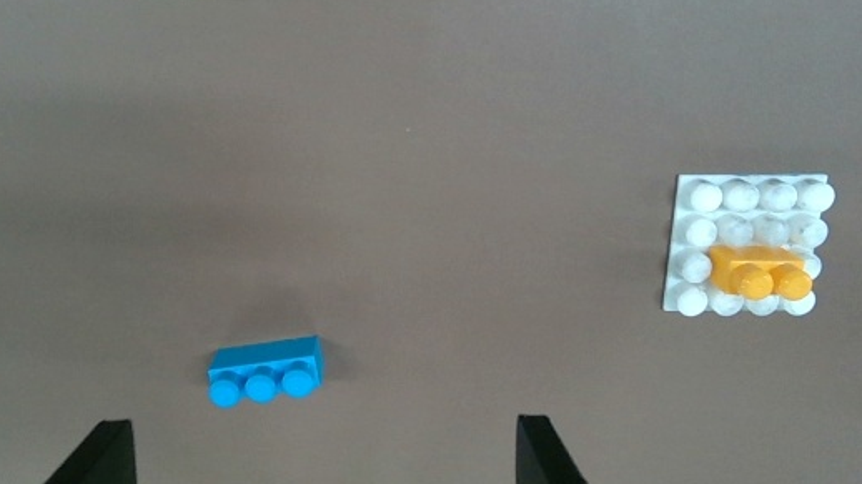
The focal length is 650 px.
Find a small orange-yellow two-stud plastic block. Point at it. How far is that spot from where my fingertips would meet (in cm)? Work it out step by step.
Where the fingertips would meet: at (329, 428), depth ≈ 16.4 cm
Small orange-yellow two-stud plastic block: at (754, 270), depth ≈ 54.0 cm
Ahead = object depth - fingertip depth = 54.0 - 16.4 = 37.6 cm
Right of the fingertips ≈ 33.5 cm
Down from the fingertips ≈ 1.0 cm
Total distance = √(ahead² + right² + down²) = √(37.6² + 33.5² + 1.0²) = 50.4 cm
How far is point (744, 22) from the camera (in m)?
0.513
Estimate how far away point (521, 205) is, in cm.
55.8
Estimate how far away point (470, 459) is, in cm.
63.4
